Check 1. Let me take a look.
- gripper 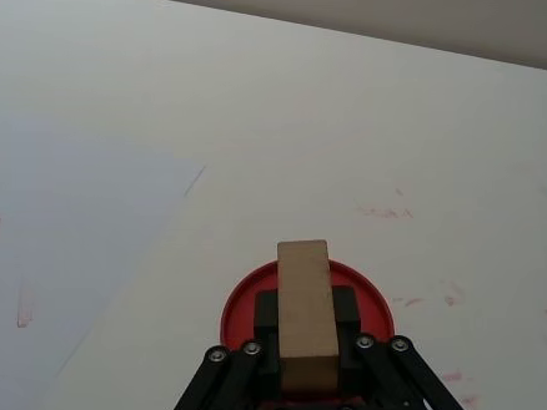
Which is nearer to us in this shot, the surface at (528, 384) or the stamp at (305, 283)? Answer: It looks like the stamp at (305, 283) is nearer.
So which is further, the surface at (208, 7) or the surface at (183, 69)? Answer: The farther one is the surface at (208, 7).
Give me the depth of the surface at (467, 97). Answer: It's 304 mm away.
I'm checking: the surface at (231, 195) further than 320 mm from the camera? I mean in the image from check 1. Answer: no
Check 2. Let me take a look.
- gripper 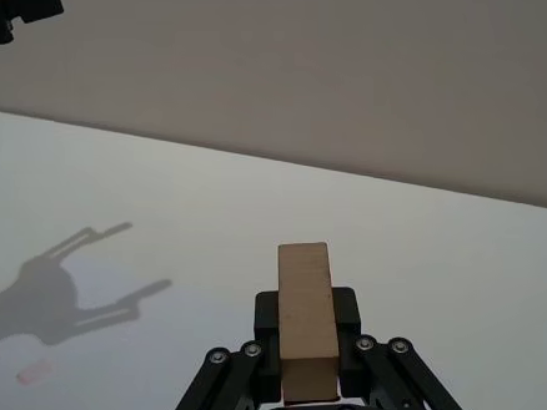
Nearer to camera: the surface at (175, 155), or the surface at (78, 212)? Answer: The surface at (78, 212), I think.
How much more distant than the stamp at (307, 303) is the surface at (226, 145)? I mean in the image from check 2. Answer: It's 361 mm farther away.
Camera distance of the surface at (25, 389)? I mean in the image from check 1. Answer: It's 197 mm away.
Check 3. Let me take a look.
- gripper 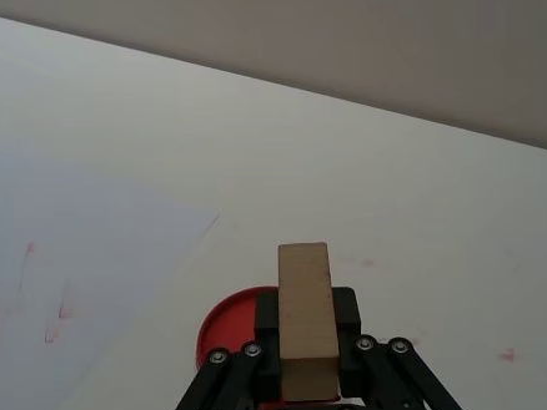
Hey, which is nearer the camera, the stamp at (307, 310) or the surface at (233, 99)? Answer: The nearer one is the stamp at (307, 310).
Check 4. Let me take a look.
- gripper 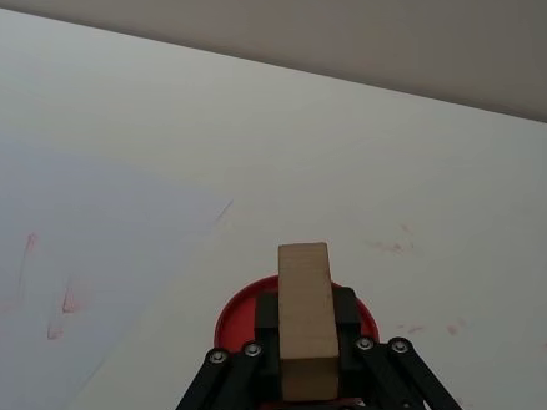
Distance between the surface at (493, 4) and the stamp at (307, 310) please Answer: I get 311 mm.
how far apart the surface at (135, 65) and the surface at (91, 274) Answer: About 219 mm apart.
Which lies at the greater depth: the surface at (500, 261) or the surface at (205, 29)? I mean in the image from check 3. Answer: My answer is the surface at (205, 29).
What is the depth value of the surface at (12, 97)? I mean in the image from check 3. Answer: The surface at (12, 97) sits about 389 mm away.
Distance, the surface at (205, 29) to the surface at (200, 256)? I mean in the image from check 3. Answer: Somewhere around 262 mm.
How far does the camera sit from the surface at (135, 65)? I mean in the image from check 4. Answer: I'd say 402 mm.
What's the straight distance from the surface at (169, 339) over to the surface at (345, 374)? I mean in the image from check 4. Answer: Roughly 101 mm.
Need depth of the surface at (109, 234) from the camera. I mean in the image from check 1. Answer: Roughly 240 mm from the viewpoint.
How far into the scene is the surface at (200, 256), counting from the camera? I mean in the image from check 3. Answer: Approximately 279 mm.
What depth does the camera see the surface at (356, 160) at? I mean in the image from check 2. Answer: Roughly 452 mm from the viewpoint.
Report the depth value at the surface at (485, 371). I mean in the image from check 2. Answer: Close to 273 mm.
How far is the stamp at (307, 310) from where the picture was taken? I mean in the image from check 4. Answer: Approximately 155 mm.
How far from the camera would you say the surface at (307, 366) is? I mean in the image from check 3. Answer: It's roughly 146 mm from the lens.
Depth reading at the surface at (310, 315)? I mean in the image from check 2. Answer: The camera is 154 mm from the surface at (310, 315).
